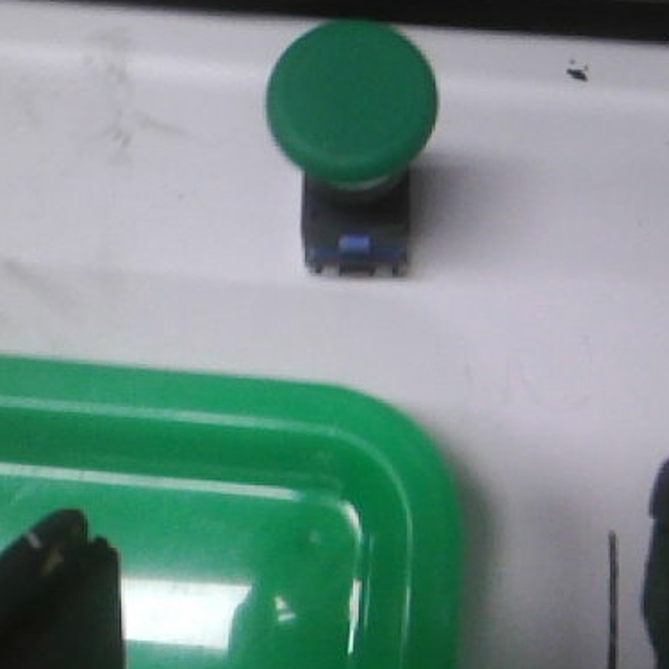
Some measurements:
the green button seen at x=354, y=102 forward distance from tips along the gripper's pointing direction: 10.1 cm
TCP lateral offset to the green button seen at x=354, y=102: left by 0.5 cm
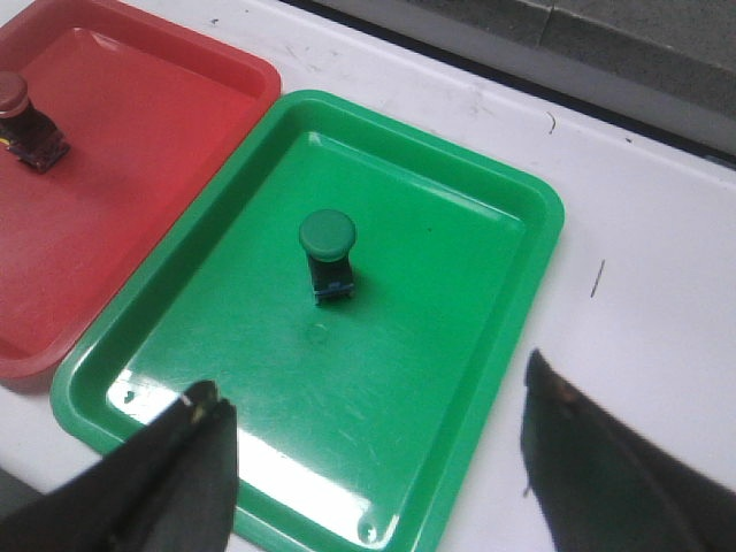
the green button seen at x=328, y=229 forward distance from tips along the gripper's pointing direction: 25.7 cm
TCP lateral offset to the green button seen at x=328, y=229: left by 2.9 cm
